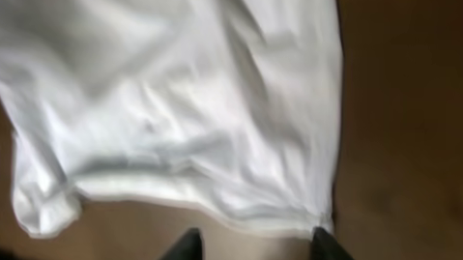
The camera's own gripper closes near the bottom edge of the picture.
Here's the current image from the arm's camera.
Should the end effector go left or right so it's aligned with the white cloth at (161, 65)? Left, no doubt.
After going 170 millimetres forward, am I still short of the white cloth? yes
